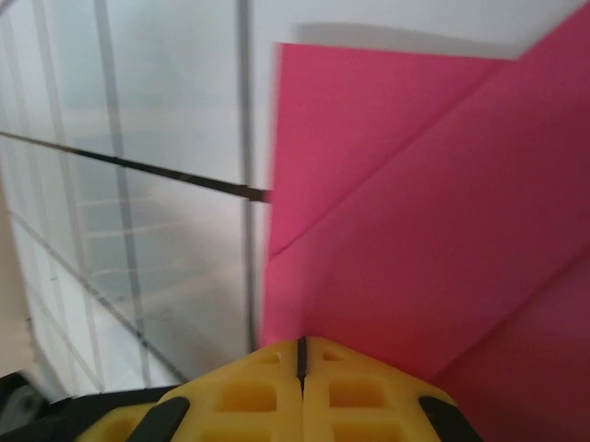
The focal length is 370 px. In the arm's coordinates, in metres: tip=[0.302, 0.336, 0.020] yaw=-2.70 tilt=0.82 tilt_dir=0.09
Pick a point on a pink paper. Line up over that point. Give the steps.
Pink paper: pixel (412, 257)
Where the gripper would land: (325, 345)
Error right in the picture ≈ 0.026 m
Error up in the picture ≈ 0.031 m
Picture right, in the arm's axes = (cos(yaw), sin(yaw)) = (cos(-2.70), sin(-2.70)) = (-0.904, -0.427)
Picture up, in the arm's axes = (-sin(yaw), cos(yaw)) = (0.427, -0.904)
Move = error right · picture right + error up · picture up = 0.026 · (-0.904, -0.427) + 0.031 · (0.427, -0.904) = (-0.010, -0.039) m
Goal = tip + move = (0.302, 0.336) + (-0.010, -0.039) = (0.292, 0.297) m
Length of the move = √((-0.010)² + (-0.039)²) = 0.040 m
Lined up before the move (within 0.02 m)? 0.040 ≥ 0.02, so no
